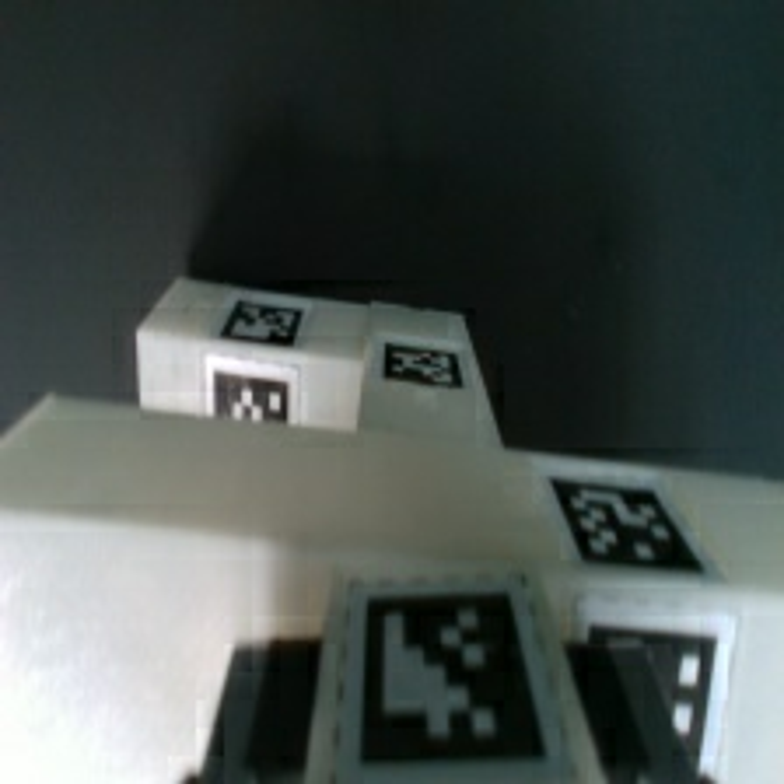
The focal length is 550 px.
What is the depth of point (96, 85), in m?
0.168
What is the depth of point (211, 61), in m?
0.167
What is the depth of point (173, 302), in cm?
14.5
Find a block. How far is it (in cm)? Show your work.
Pixel: (421, 376)
Opposite edges: (370, 367), (481, 381)
Size in the image = sqrt((481 - 370)^2 + (381 - 367)^2) = 112 px
Actual size: about 2.6 cm
Depth = focal length * actual size / size in the image = 550 * 2.6 / 112 = 12.8 cm
